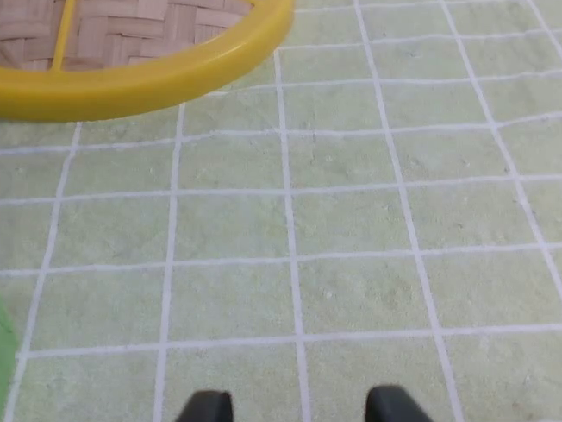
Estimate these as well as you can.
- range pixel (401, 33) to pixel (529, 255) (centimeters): 17.2
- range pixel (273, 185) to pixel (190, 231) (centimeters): 4.3
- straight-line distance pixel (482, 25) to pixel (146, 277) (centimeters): 24.3
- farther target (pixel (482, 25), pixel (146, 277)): pixel (482, 25)
